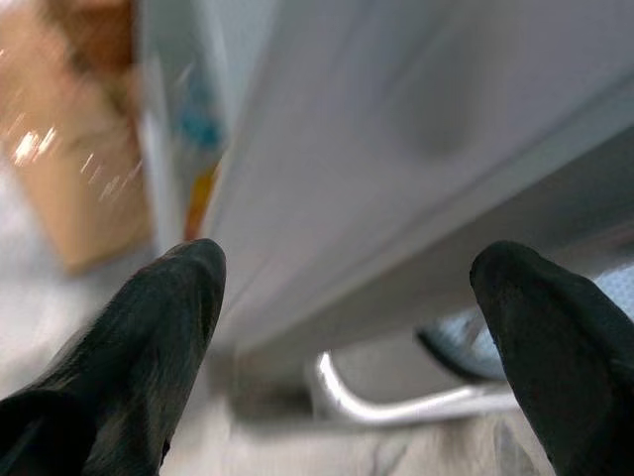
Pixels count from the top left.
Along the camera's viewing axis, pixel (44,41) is 840 millimeters out.
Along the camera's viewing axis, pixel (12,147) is 741 millimeters out.
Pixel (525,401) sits 82 millimeters from the camera.
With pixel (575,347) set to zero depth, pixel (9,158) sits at 662 millimeters.
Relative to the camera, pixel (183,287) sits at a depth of 77 millimeters.
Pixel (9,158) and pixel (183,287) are 859 millimeters apart.
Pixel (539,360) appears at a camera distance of 76 millimeters.
